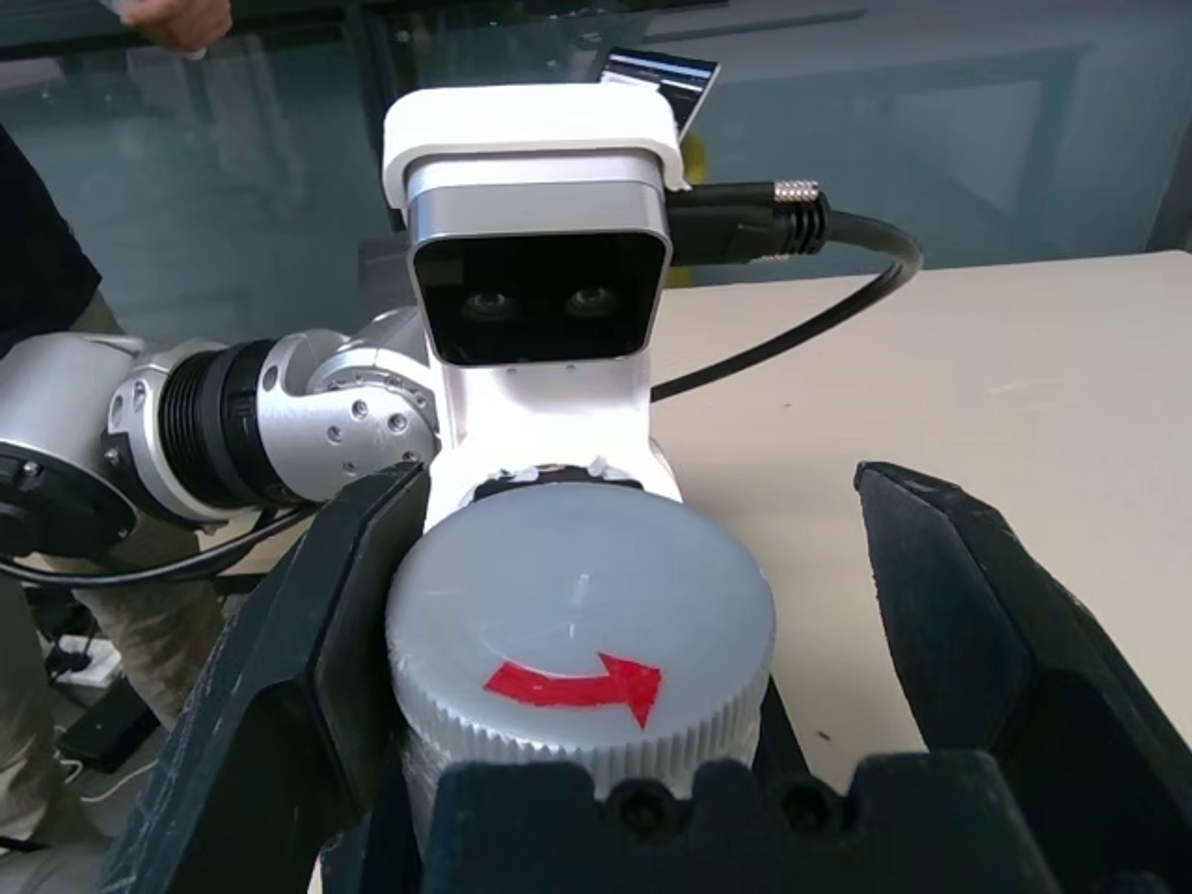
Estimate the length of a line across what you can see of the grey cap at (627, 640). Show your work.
Physical span ≈ 5.1 cm
Opposite edges: (387, 607), (769, 661)
Apparent span = √((769 − 387)² + (661 − 607)²) = 386 px
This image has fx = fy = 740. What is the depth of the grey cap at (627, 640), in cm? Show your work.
Distance = focal length × physical span ÷ apparent span = 740 × 5.1 ÷ 386 = 9.8 cm
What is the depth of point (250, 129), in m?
0.989
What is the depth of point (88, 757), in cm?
105.1
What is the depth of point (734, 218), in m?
0.178
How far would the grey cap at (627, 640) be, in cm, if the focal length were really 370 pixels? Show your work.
Distance = focal length × physical span ÷ apparent span = 370 × 5.1 ÷ 386 = 4.9 cm
